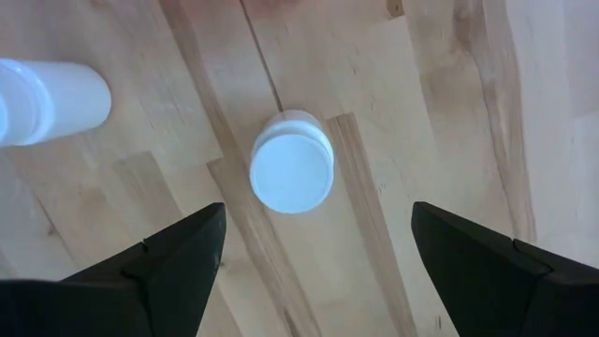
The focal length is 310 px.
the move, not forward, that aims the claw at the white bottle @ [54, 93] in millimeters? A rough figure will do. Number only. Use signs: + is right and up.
-126, 38
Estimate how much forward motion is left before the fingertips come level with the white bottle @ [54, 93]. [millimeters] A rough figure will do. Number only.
50
